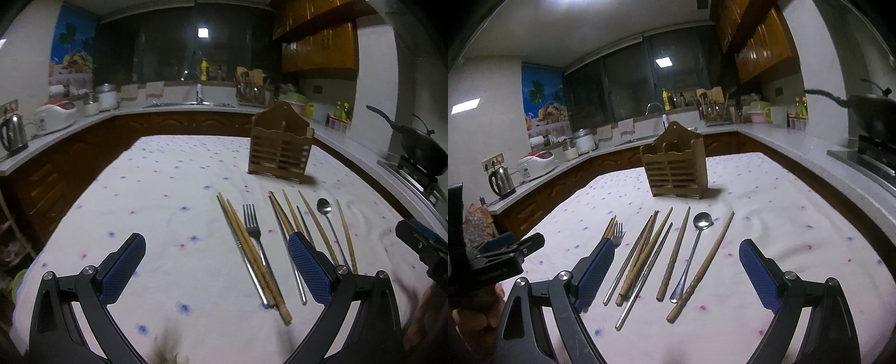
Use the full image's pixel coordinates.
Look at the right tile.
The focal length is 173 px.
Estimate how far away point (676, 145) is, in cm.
42.3
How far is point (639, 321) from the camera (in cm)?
15.4
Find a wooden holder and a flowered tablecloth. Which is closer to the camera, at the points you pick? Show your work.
Wooden holder: at (676, 168), depth ≈ 39.8 cm
Flowered tablecloth: at (770, 224), depth ≈ 26.2 cm
Compare the depths: 26.2 < 39.8
Closer: flowered tablecloth
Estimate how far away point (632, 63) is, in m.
1.75
